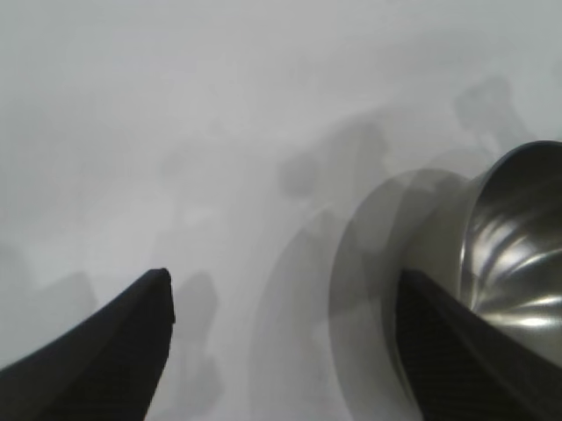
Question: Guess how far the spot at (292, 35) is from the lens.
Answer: I'd estimate 32.9cm.

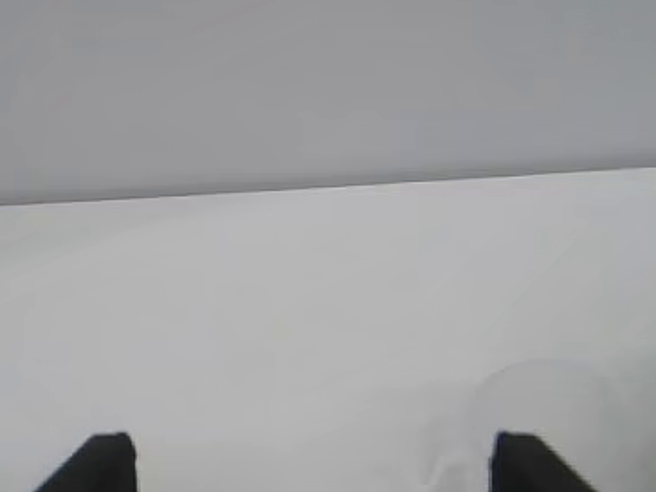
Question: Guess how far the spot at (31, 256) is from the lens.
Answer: I'd estimate 54.0cm.

